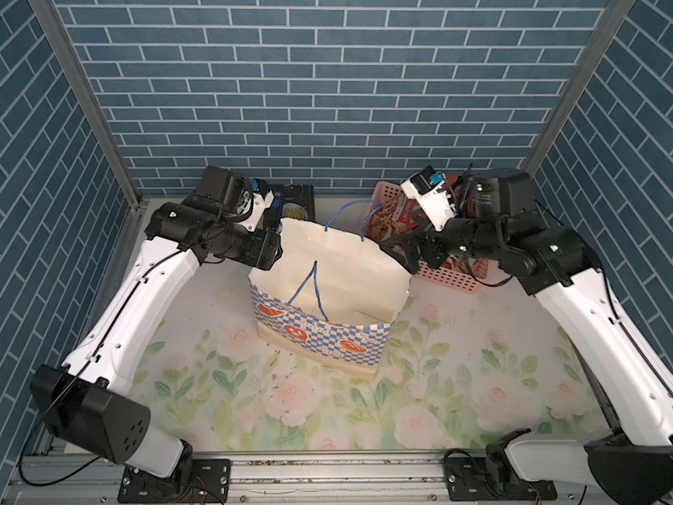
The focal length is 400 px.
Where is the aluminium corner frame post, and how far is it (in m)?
(74, 59), 0.920 m
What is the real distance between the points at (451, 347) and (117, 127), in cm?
102.5
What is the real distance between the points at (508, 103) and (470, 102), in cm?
10.0
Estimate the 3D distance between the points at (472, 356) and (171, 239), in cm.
74.1
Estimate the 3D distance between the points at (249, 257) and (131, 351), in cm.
26.9
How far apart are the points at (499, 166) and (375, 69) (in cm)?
51.1
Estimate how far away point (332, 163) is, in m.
1.179
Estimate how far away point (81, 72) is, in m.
0.945
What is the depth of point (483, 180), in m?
0.522
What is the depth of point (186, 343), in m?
0.932
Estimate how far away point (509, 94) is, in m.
1.017
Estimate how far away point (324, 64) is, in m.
0.949
